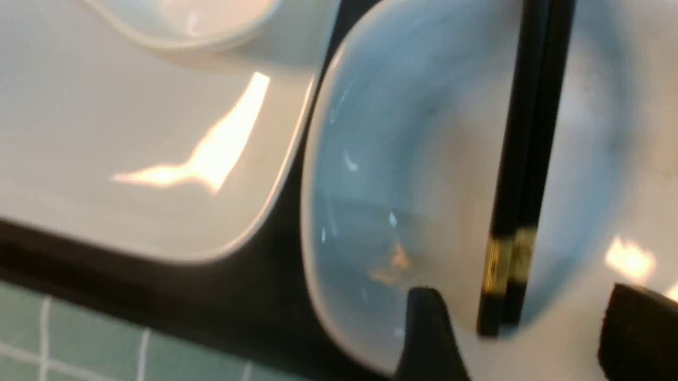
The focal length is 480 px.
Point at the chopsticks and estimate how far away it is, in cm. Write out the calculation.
Position in the image: (529, 132)
Edge pixels: (500, 164), (547, 171)
Span in pixels = √((547 − 500)² + (171 − 164)²) = 48 px
Actual span ≈ 1.4 cm
Distance from the camera = focal length × actual span ÷ span in pixels = 480 × 1.4 ÷ 48 = 14.0 cm
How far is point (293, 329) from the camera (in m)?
0.193
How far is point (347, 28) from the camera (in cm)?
15.4
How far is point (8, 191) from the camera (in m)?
0.181
